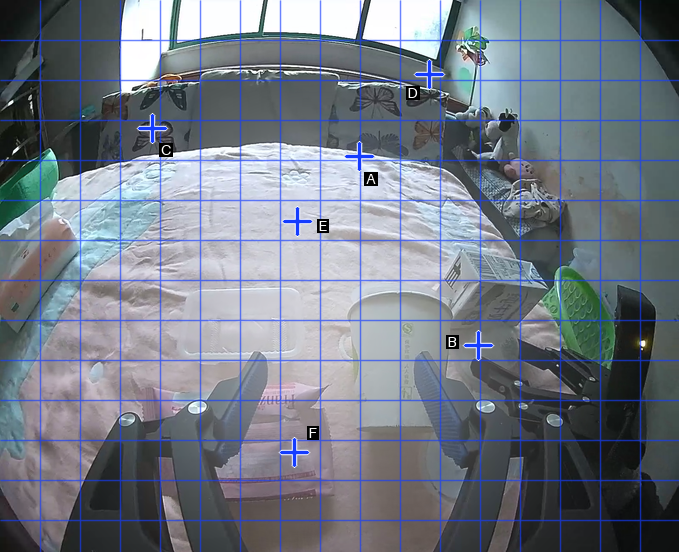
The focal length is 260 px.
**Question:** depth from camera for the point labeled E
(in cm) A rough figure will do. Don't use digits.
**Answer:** Thirty centimetres

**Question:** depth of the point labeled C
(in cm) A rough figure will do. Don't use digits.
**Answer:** Seventy-two centimetres

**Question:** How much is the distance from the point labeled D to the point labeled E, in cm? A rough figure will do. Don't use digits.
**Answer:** One hundred ninety-six centimetres

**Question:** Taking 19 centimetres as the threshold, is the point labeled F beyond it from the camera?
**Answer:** No

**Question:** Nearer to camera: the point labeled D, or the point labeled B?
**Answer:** The point labeled B

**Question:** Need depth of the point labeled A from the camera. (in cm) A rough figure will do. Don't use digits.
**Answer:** Forty-five centimetres

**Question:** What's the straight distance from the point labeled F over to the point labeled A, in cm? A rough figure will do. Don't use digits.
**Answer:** Forty-eight centimetres

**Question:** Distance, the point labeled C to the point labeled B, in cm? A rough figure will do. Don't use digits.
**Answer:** One hundred twenty-six centimetres

